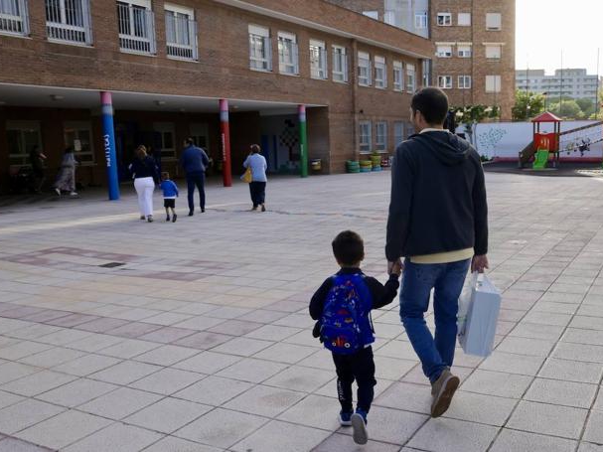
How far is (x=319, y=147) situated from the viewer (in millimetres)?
31679

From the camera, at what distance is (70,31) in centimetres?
1833

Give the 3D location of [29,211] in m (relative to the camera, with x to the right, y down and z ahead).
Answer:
(-7.49, -0.41, 17.23)

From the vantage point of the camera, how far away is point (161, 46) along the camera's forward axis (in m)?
21.3

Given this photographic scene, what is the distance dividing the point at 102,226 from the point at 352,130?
2148cm

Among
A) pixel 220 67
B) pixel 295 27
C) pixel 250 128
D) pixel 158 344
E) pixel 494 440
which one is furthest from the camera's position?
pixel 250 128

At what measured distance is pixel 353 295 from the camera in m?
3.29

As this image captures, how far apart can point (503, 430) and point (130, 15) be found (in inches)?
784

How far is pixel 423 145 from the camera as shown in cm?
347

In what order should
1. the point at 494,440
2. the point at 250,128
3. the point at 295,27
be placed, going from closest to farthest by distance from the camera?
the point at 494,440, the point at 295,27, the point at 250,128

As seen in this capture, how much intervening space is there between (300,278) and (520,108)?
64709 millimetres

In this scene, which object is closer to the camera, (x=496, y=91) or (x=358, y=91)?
(x=358, y=91)

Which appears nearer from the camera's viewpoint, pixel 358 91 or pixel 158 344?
pixel 158 344

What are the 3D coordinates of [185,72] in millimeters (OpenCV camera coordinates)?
(-4105, -5441, 22066)

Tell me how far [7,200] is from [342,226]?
13.3 metres

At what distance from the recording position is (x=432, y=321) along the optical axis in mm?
5631

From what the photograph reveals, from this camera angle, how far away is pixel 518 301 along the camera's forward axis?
618 cm

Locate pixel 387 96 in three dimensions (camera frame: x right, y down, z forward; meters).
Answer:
(5.12, -7.66, 36.88)

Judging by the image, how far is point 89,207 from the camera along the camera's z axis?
58.5 ft

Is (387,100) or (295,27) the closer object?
(295,27)

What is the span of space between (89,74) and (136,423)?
16.9 m

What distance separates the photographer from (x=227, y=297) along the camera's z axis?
690 centimetres

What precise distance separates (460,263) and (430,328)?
1.91 meters
